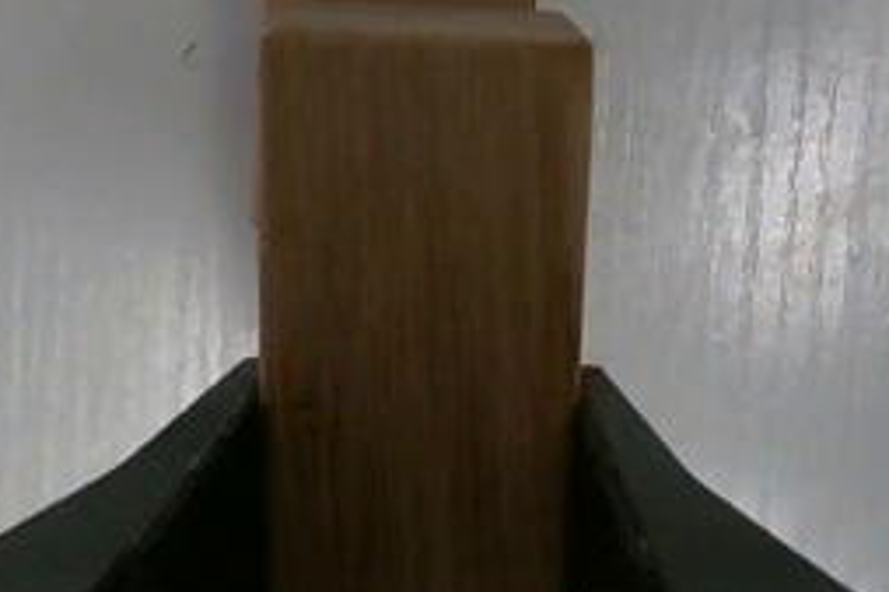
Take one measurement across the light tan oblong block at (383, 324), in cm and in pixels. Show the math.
Actual span: about 2.9 cm
Edges: (264, 324), (579, 324)
Span in the image = 579 - 264 = 315 px
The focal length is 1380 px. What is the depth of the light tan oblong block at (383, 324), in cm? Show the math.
Depth = focal length * actual span / span in the image = 1380 * 2.9 / 315 = 12.7 cm
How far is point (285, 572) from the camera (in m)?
0.13
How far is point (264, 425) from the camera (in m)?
0.13
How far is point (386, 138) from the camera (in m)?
0.12
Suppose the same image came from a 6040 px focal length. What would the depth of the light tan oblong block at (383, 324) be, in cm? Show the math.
Depth = focal length * actual span / span in the image = 6040 * 2.9 / 315 = 55.6 cm
